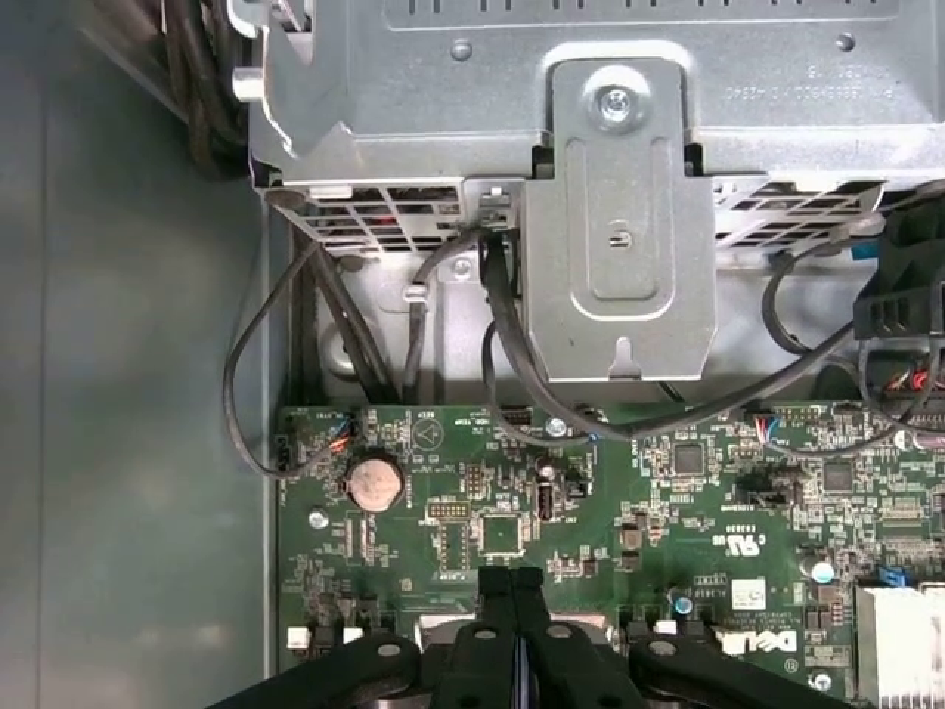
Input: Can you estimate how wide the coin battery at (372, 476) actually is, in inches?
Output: 0.9in
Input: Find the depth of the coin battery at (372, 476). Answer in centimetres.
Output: 22.6cm
